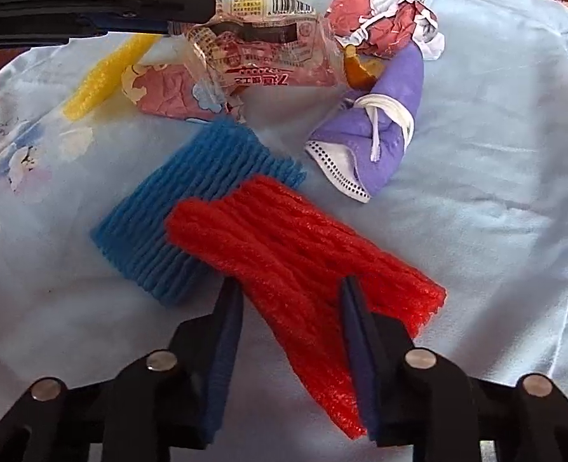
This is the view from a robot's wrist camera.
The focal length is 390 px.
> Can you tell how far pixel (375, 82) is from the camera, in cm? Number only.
19.7
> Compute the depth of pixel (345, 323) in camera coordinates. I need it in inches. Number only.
4.3
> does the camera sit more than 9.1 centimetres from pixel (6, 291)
yep
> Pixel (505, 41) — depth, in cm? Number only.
24.1
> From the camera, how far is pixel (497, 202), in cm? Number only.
15.9
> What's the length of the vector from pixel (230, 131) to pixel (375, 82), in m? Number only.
0.085
